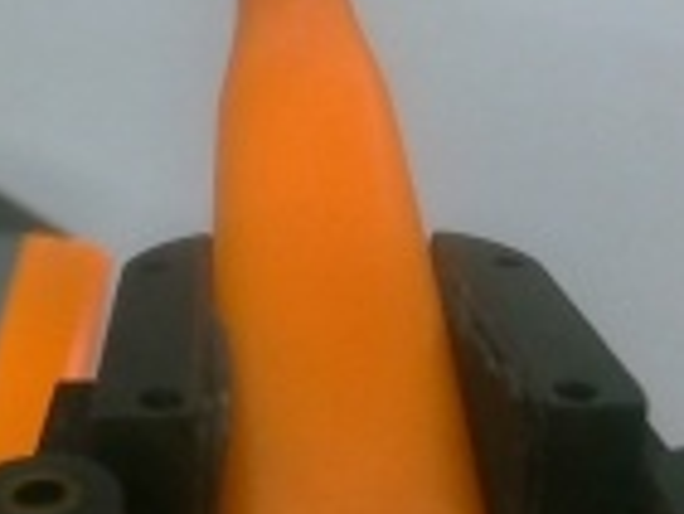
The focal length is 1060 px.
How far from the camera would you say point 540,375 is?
8.2 centimetres

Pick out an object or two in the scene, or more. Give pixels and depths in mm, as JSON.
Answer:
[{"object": "orange brush handle", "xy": [327, 409], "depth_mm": 90}]

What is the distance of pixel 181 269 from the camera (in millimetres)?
108

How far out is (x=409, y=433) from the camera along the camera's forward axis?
89mm

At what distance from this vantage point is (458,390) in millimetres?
94

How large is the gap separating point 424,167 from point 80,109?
0.266 feet

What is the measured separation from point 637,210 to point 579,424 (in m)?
0.16

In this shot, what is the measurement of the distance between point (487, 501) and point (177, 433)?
0.03 m

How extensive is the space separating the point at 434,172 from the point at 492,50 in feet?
0.19

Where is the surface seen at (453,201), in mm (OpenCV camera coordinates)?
(23, -12, 226)

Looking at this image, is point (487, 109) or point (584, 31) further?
point (584, 31)

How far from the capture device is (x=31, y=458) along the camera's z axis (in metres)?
0.07

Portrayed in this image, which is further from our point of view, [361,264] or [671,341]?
[671,341]

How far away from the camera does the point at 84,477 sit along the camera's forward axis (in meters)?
0.07

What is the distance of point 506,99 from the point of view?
259 millimetres

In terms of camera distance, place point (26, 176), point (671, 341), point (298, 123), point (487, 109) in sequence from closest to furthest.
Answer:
point (298, 123), point (671, 341), point (26, 176), point (487, 109)

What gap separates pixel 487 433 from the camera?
0.09m

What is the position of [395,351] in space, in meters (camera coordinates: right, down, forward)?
(0.004, 0.008, 0.094)
